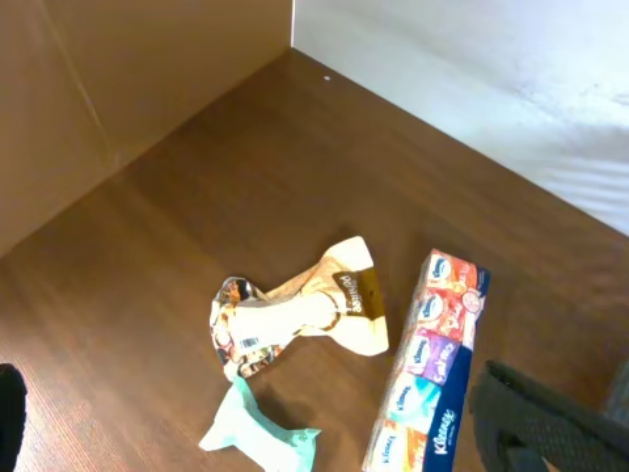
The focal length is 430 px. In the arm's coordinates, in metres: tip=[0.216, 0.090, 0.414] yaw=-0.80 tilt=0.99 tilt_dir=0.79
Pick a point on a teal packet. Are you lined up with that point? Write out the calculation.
Teal packet: at (279, 447)
Where the gripper would land if lowered straight down: (270, 468)
Offset right in the image ~ 0.010 m
Offset up in the image ~ 0.017 m
Image right, in the arm's axes = (cos(yaw), sin(yaw)) = (cos(-0.80), sin(-0.80)) = (0.697, -0.717)
Image up, in the arm's axes = (-sin(yaw), cos(yaw)) = (0.717, 0.697)
Move = offset right * image right + offset up * image up = 0.010 * (0.697, -0.717) + 0.017 * (0.717, 0.697) = (0.019, 0.005) m
Target = tip + move = (0.216, 0.090) + (0.019, 0.005) = (0.235, 0.095) m
Length of the move = sqrt(0.019**2 + 0.005**2) = 0.01965 m
Lined up (within 0.02 m)? 0.01965 < 0.02, so yes
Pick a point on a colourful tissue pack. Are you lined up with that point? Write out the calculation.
Colourful tissue pack: at (418, 420)
Where the gripper would land if lowered straight down: (270, 468)
Offset right in the image ~ 0.151 m
Offset up in the image ~ 0.043 m
Image right, in the arm's axes = (cos(yaw), sin(yaw)) = (cos(-0.80), sin(-0.80)) = (0.697, -0.717)
Image up, in the arm's axes = (-sin(yaw), cos(yaw)) = (0.717, 0.697)
Move = offset right * image right + offset up * image up = 0.151 * (0.697, -0.717) + 0.043 * (0.717, 0.697) = (0.136, -0.078) m
Target = tip + move = (0.216, 0.090) + (0.136, -0.078) = (0.352, 0.012) m
Length of the move = sqrt(0.136**2 + (-0.078)**2) = 0.157 m
Lined up (within 0.02 m)? 0.157 >= 0.02, so no
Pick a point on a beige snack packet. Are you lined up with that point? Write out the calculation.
Beige snack packet: at (325, 303)
Where the gripper would land if lowered straight down: (270, 468)
Offset right in the image ~ 0.067 m
Offset up in the image ~ 0.176 m
Image right, in the arm's axes = (cos(yaw), sin(yaw)) = (cos(-0.80), sin(-0.80)) = (0.697, -0.717)
Image up, in the arm's axes = (-sin(yaw), cos(yaw)) = (0.717, 0.697)
Move = offset right * image right + offset up * image up = 0.067 * (0.697, -0.717) + 0.176 * (0.717, 0.697) = (0.173, 0.075) m
Target = tip + move = (0.216, 0.090) + (0.173, 0.075) = (0.389, 0.165) m
Length of the move = sqrt(0.173**2 + 0.075**2) = 0.189 m
Lined up (within 0.02 m)? 0.189 >= 0.02, so no
